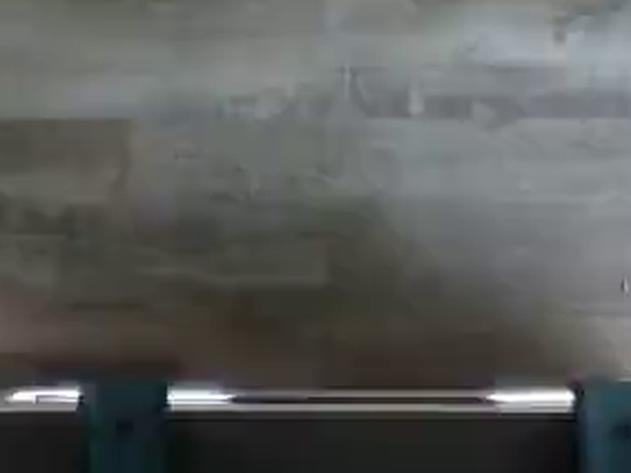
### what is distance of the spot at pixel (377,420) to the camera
64.7 cm

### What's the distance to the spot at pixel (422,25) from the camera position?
100.1 cm

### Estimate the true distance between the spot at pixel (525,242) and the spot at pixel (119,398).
44.7 cm

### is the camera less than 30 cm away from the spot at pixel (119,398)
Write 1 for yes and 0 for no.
0

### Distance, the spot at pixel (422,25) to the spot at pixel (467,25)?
3.3 cm

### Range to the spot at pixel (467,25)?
100.3 cm

